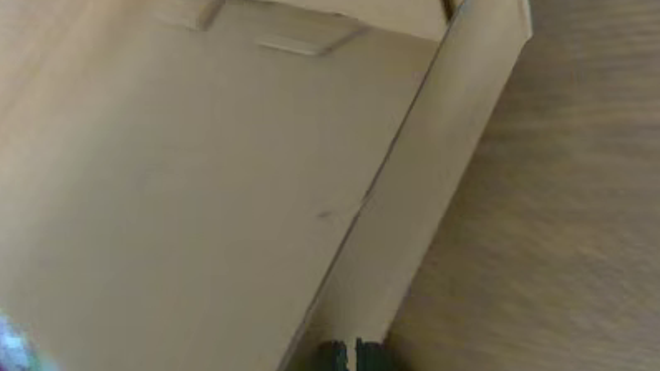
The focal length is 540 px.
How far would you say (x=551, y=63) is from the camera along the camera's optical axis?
17.3cm

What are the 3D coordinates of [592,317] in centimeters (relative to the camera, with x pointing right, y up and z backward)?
(8.2, -4.1, -16.5)

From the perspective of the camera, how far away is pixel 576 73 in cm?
16.9

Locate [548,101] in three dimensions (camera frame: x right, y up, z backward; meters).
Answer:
(0.072, 0.028, -0.174)

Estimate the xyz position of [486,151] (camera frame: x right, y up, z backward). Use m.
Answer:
(0.055, 0.012, -0.186)

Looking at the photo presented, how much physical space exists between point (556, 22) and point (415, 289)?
0.346ft

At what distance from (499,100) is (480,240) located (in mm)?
49

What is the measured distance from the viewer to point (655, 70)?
6.13 inches

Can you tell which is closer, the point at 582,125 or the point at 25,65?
the point at 582,125

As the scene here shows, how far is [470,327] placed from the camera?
0.617 feet

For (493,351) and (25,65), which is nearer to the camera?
(493,351)

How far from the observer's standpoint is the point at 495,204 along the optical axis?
184 millimetres

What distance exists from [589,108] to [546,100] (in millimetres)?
14

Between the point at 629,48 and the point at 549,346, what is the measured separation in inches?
3.85

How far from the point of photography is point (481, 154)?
0.187 m

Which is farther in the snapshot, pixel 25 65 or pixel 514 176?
pixel 25 65

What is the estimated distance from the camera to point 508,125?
0.181 m

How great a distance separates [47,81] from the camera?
22.4cm

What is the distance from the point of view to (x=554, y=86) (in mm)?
173

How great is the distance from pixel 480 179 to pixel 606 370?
7.1 centimetres
